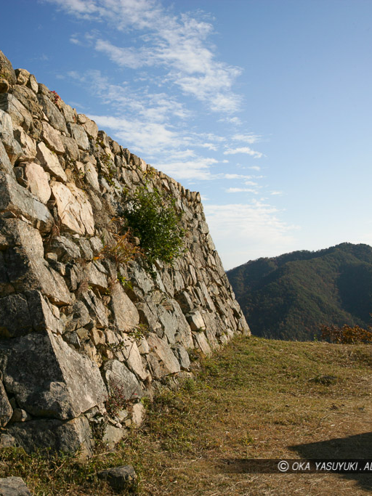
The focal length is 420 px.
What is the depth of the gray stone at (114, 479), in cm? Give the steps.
Edge pixels: (97, 476), (136, 476)
True size ~ 37.1 cm
Size in pixels = 136 - 97 = 39 px
Depth = focal length * true size / size in pixels = 420 * 37.1 / 39 = 399.5 cm
